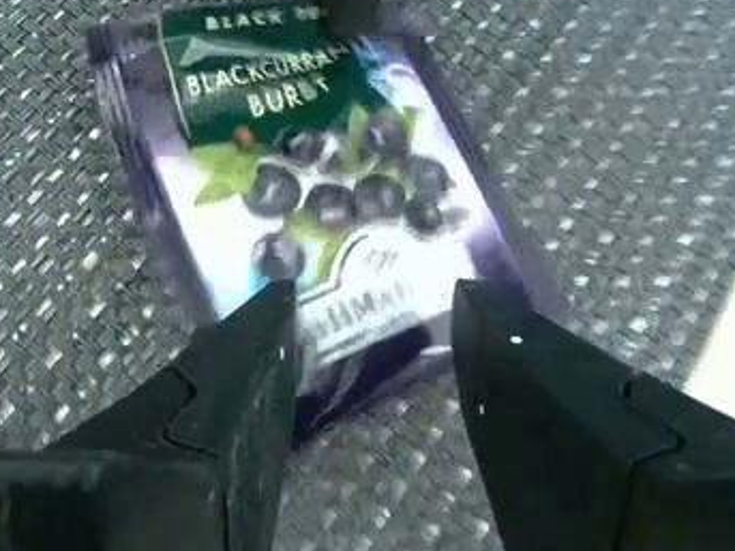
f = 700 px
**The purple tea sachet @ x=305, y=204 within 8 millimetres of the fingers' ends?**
no

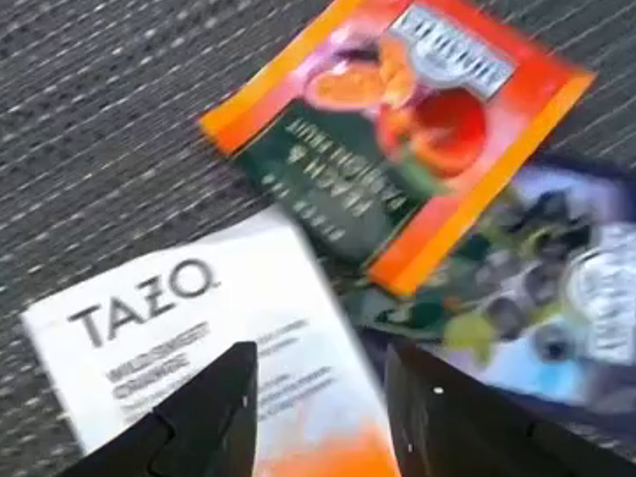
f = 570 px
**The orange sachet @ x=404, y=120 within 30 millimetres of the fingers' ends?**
no

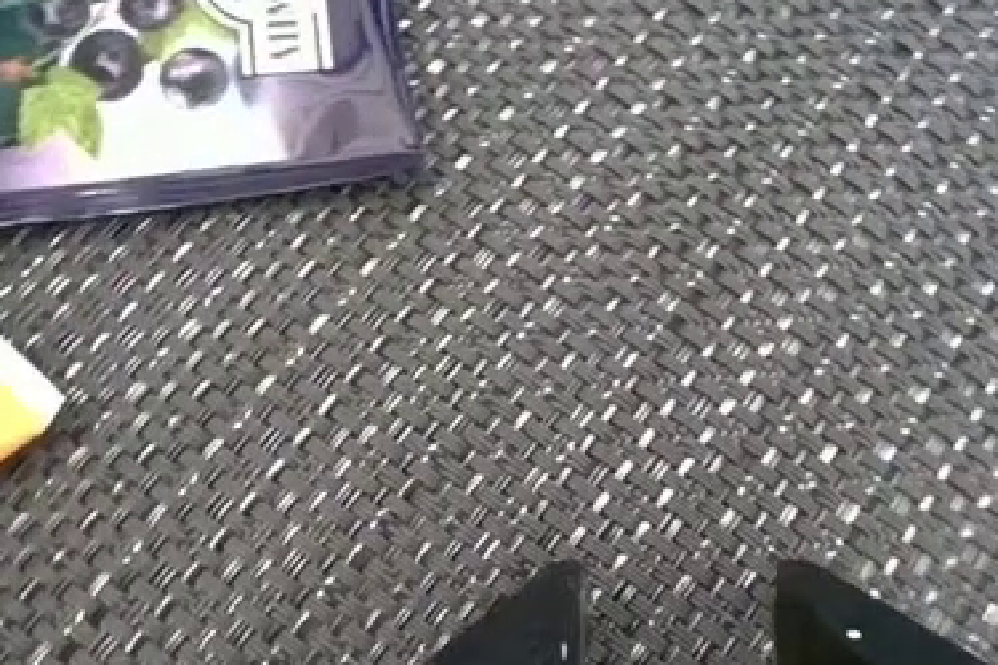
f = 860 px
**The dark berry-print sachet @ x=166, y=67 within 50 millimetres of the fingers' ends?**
no

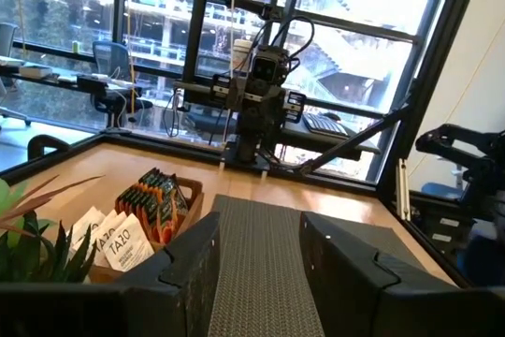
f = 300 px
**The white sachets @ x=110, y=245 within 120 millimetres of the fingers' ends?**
no

